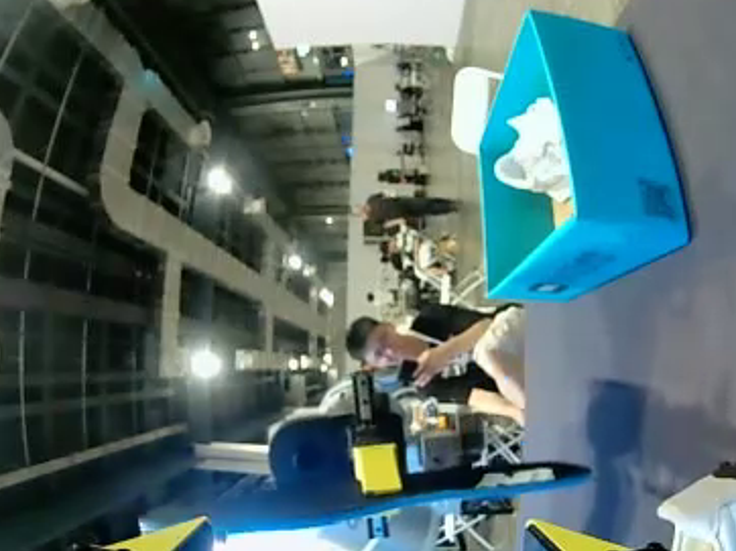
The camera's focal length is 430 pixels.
How far into the scene is pixel 190,31, counting from the camera?
=> 5.91 m
What's the camera's distance to pixel 196,472?
=> 6.06 m
Which is nearest the camera out of pixel 535,352 and pixel 190,39?
=> pixel 535,352
Give me the depth of pixel 462,324.
=> 1.76 m
What depth does the camera see pixel 604,509 at?
=> 0.46 m
Pixel 535,352 from pixel 604,509, distance?
=> 0.41 m
